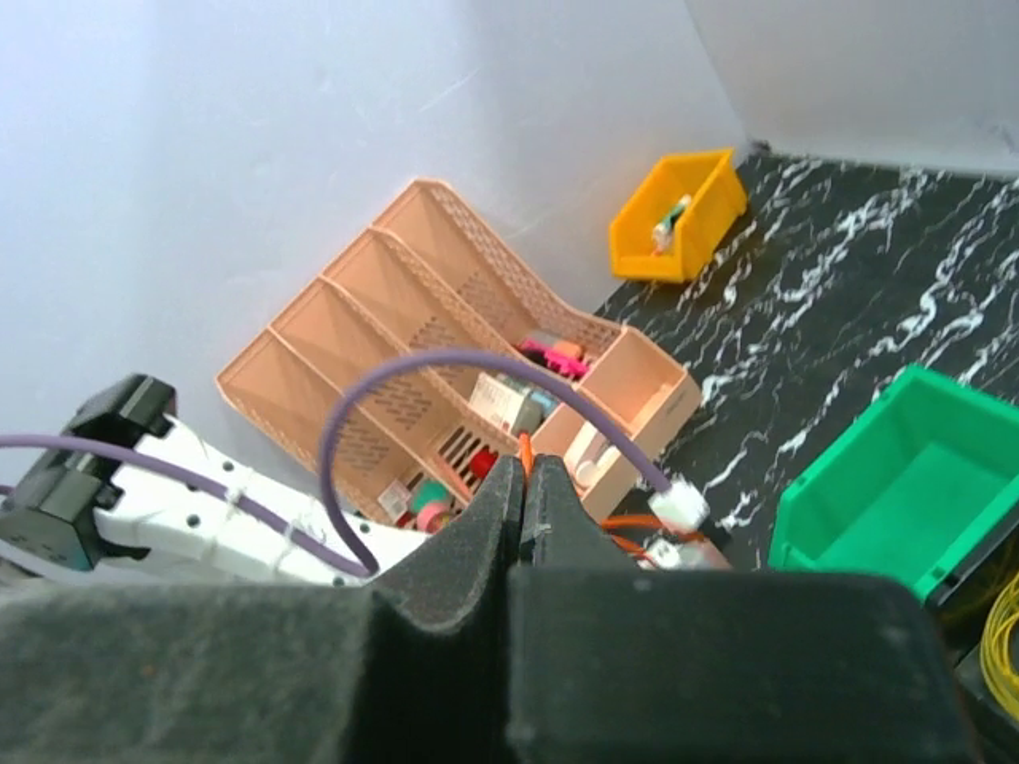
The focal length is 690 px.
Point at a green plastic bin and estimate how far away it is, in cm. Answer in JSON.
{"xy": [898, 500], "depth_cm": 53.1}
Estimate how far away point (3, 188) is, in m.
0.623
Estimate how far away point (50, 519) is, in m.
0.350
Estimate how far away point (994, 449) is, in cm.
48.1
